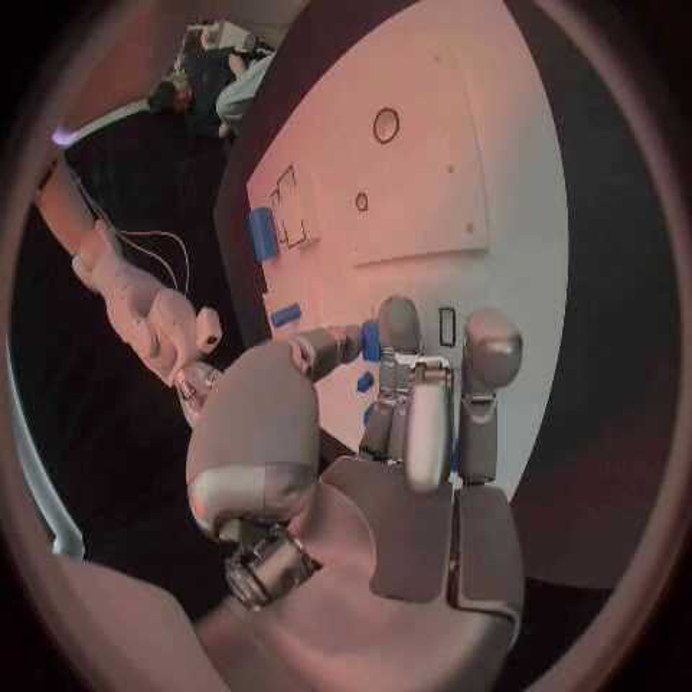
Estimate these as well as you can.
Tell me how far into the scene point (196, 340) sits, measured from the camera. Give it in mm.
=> 233 millimetres
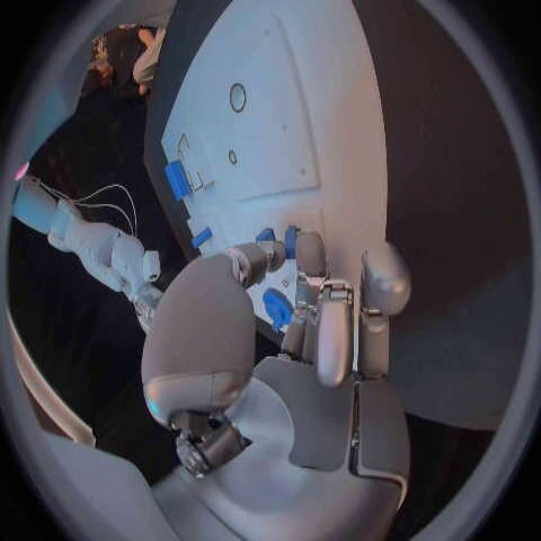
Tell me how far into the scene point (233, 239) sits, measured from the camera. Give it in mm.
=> 236 millimetres
